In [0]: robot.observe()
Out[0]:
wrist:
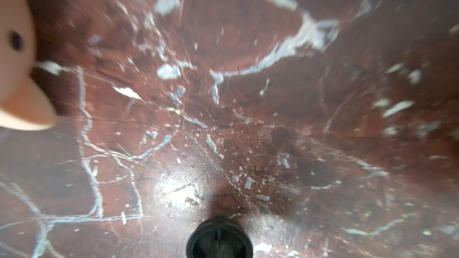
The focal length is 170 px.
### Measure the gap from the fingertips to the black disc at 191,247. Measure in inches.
0.6 in

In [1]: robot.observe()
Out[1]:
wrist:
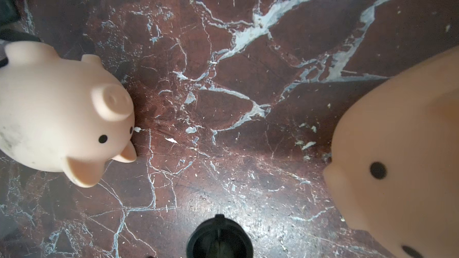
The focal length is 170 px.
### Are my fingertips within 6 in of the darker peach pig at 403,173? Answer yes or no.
Yes

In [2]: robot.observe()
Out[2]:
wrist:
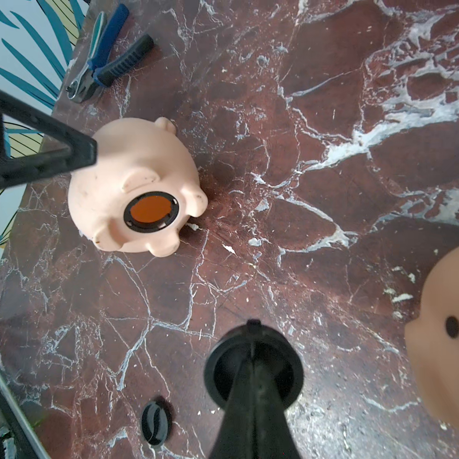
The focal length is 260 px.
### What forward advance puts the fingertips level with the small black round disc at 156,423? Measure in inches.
3.0 in

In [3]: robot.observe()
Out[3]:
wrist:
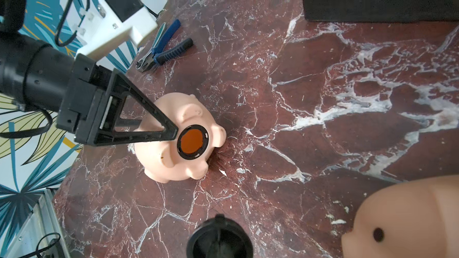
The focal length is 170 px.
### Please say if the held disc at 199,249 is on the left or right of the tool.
Left

